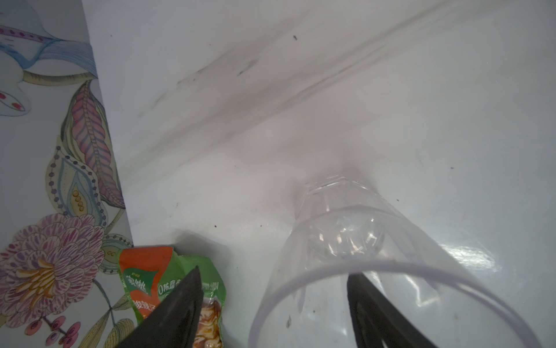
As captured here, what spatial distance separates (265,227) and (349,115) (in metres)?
0.100

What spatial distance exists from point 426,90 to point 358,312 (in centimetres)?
11.8

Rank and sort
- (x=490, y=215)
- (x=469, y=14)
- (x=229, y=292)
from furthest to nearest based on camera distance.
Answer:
1. (x=229, y=292)
2. (x=490, y=215)
3. (x=469, y=14)

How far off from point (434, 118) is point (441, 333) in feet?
0.513

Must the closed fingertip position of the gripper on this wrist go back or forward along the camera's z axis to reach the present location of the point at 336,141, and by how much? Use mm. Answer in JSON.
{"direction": "forward", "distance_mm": 38}

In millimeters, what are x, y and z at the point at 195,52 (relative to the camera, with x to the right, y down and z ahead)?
(-55, -75, 135)

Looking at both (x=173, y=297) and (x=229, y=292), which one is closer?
(x=173, y=297)

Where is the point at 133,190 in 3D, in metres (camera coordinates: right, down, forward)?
(-0.125, 0.018, 0.174)

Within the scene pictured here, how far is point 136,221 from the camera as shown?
0.182 m

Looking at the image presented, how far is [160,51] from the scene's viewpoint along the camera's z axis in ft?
0.456

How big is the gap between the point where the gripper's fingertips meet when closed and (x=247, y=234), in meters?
0.073

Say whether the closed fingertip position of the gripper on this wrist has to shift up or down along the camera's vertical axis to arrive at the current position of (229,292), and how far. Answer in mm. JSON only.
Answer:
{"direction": "down", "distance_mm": 57}

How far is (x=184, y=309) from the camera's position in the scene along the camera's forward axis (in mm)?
77

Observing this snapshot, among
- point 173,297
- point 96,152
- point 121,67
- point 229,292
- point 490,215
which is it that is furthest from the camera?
point 96,152

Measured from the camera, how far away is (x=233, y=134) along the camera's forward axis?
0.473 ft

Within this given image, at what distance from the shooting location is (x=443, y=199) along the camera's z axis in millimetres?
128

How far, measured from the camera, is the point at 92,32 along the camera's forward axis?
5.69 inches

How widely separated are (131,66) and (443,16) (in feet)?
0.665

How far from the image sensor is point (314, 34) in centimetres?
11.9

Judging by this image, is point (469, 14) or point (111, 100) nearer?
point (469, 14)

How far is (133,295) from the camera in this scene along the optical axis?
0.627ft

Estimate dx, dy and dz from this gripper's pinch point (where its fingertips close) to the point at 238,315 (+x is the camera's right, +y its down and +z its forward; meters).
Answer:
(-0.034, 0.080, 0.093)

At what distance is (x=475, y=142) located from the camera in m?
0.117

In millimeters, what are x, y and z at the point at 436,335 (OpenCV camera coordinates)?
(128, 123, 154)

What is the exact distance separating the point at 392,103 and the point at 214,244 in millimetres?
169

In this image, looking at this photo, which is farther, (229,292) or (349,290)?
(229,292)

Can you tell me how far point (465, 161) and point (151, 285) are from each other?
0.250 meters
